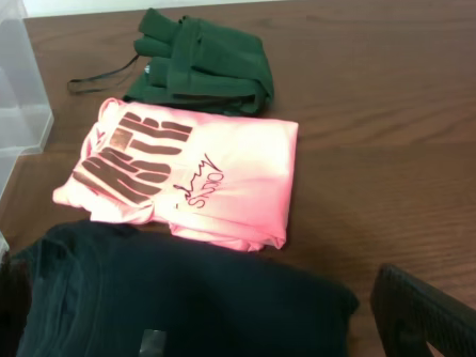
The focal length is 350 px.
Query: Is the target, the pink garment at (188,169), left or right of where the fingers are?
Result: Left.
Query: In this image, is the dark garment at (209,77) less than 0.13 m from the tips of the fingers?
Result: No.
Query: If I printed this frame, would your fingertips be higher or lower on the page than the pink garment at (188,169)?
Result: Lower.
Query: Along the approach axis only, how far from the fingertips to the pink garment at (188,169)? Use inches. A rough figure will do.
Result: Around 7 in.
